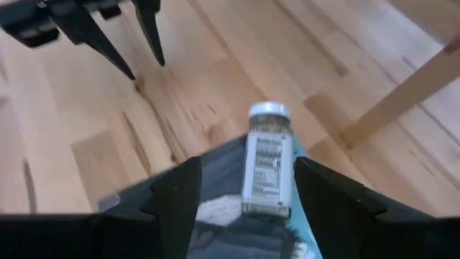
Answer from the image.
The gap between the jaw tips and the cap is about 13 cm.
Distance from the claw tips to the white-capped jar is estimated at 10 cm.
